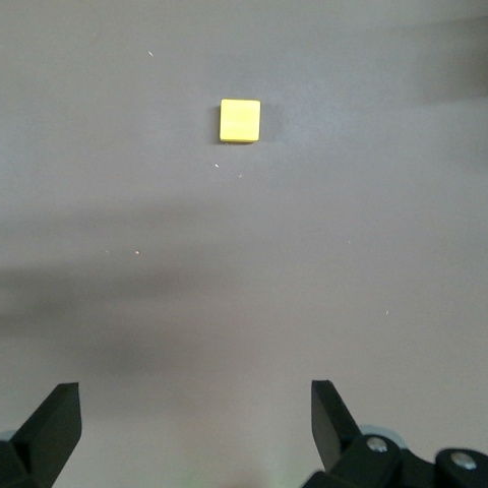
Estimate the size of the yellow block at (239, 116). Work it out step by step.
Actual size: about 5.4 cm
Edges: (238, 142), (241, 98)
Apparent size = sqrt((241 - 238)^2 + (142 - 98)^2) = 44 px
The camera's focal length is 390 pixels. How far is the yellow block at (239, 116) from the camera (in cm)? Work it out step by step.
Distance = focal length * actual size / apparent size = 390 * 5.4 / 44 = 47.9 cm
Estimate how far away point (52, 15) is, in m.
0.518
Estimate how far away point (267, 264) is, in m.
0.591
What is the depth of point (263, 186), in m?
0.566
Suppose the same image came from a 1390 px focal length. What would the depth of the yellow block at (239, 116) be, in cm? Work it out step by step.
Distance = focal length * actual size / apparent size = 1390 * 5.4 / 44 = 170.6 cm
